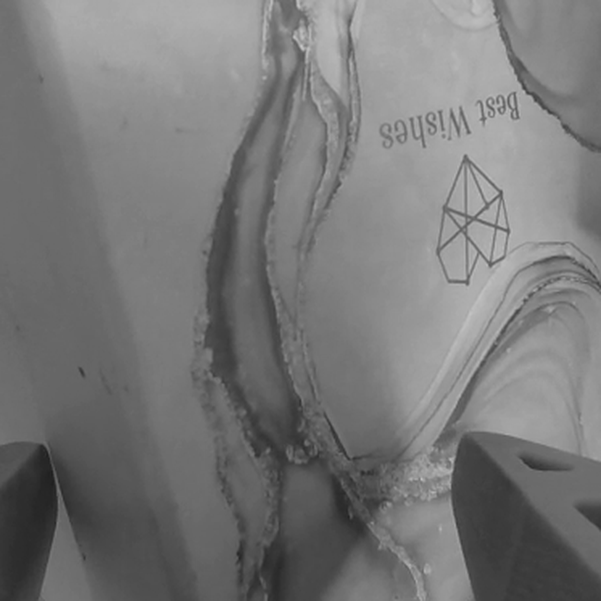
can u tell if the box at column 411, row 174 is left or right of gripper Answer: right
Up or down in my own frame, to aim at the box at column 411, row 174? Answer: up
